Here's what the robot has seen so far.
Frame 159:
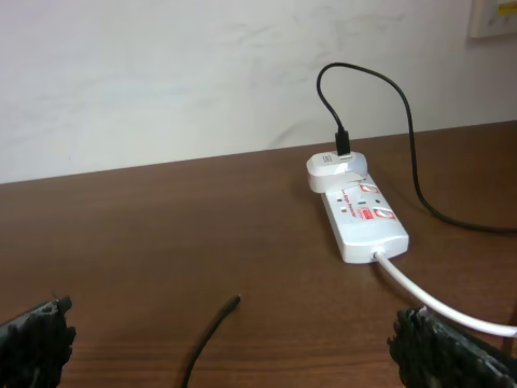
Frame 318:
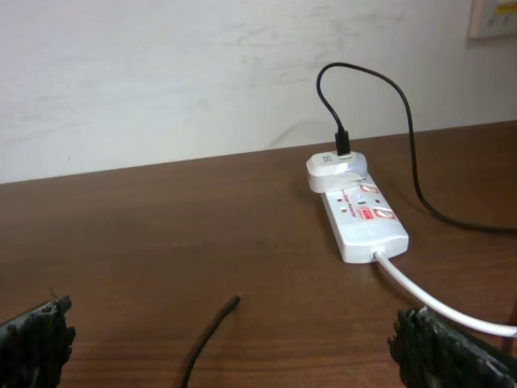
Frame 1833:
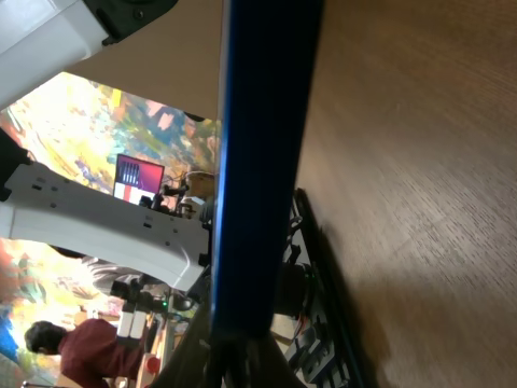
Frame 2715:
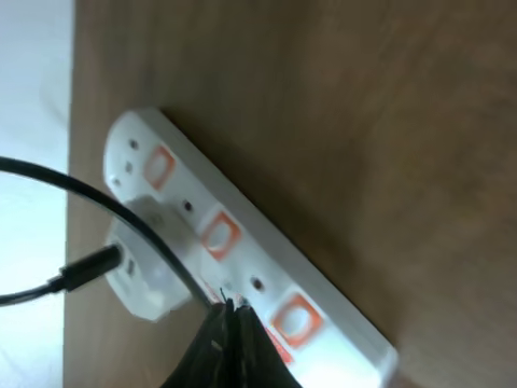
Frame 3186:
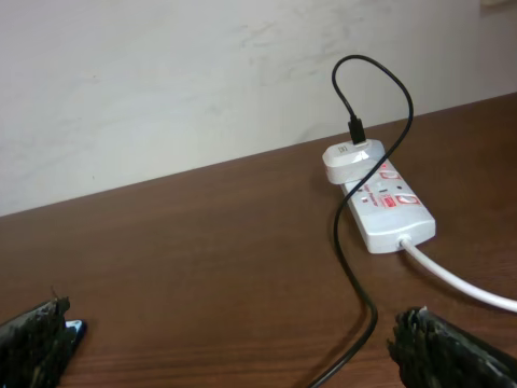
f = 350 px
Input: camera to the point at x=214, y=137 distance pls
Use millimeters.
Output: Roughly 613 mm.
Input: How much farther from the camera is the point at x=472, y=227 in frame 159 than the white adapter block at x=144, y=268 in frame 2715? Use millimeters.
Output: 218 mm.
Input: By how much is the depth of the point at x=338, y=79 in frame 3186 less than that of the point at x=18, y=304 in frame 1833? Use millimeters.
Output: 2583 mm.
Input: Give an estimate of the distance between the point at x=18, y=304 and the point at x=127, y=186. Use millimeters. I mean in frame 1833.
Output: Roughly 1823 mm.
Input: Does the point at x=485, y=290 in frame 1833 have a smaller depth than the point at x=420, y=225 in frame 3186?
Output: Yes.
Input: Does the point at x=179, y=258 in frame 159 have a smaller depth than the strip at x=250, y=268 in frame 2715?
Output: No.
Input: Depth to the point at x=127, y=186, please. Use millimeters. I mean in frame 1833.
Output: Roughly 2522 mm.
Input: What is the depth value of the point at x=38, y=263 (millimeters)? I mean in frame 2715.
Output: Roughly 422 mm.
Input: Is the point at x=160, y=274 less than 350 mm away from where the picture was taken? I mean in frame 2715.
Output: Yes.
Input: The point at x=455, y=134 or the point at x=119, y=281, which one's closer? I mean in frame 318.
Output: The point at x=119, y=281.
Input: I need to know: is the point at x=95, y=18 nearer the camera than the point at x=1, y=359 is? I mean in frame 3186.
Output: No.
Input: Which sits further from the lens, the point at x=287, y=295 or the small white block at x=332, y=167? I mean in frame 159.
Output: The small white block at x=332, y=167.
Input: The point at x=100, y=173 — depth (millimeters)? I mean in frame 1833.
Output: Roughly 2577 mm.
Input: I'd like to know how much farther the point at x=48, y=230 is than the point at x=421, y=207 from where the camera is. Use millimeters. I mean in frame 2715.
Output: Roughly 262 mm.
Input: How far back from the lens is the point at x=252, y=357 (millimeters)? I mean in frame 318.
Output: Roughly 278 mm.
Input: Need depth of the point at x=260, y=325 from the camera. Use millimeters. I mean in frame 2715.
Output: Roughly 78 mm.
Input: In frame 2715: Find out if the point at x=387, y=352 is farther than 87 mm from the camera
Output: Yes.
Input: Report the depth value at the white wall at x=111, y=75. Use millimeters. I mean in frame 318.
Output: Roughly 556 mm.
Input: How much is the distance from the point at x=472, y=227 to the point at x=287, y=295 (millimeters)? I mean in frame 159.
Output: Roughly 217 mm.
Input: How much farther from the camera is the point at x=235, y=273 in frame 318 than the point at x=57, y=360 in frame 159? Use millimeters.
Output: 278 mm.
